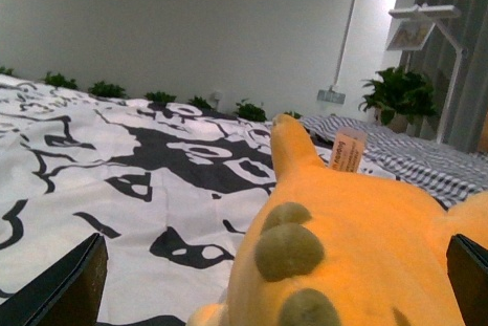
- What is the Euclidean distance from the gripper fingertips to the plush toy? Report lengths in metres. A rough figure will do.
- I'd put it at 0.03 metres.
